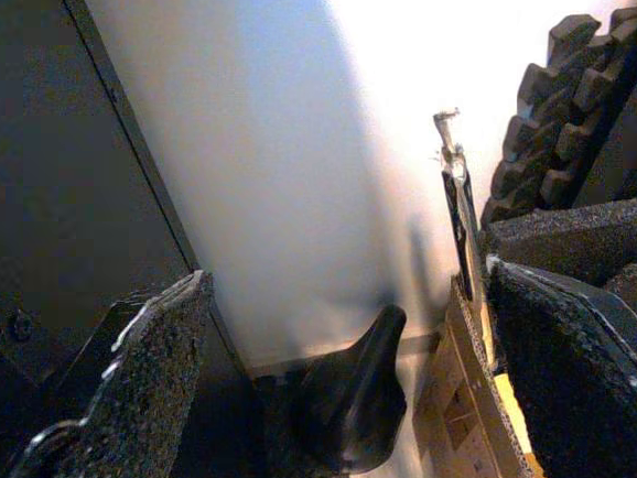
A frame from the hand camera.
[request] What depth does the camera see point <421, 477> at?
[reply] About 69.5 centimeters
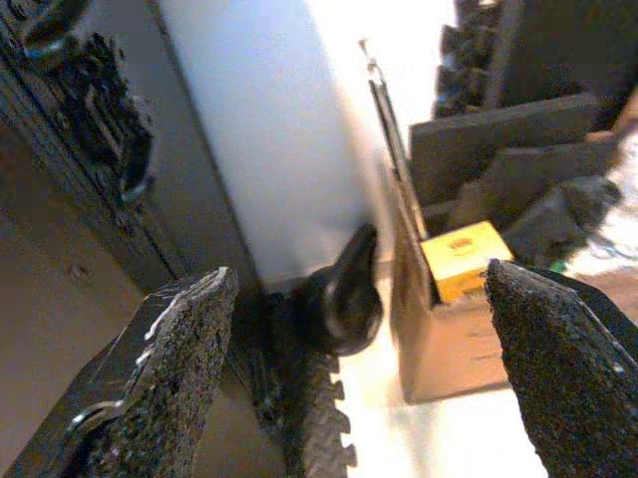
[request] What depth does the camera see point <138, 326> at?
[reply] About 7.0 centimeters
